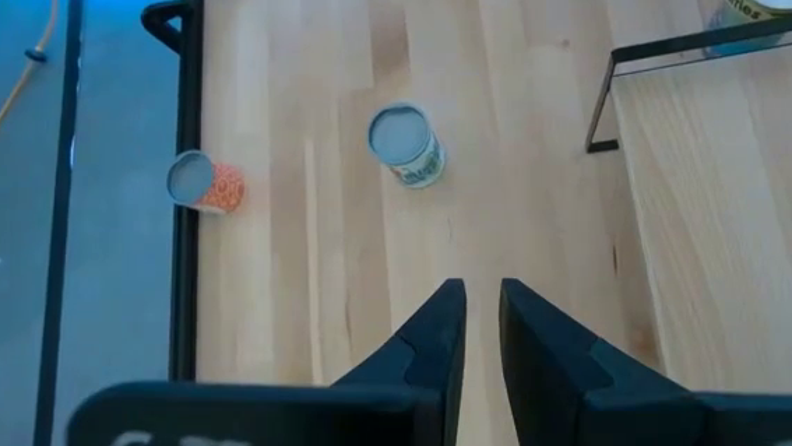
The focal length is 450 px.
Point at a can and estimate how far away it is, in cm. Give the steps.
Pixel: (404, 144)
Edges: (384, 107), (426, 185)
Size in the image = √((426 - 384)² + (185 - 107)²) = 89 px
True size ≈ 9.6 cm
Distance = focal length · true size / size in the image = 450 · 9.6 / 89 = 48.5 cm
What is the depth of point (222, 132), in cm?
58.6
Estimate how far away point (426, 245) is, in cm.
50.1
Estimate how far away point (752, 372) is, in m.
0.285
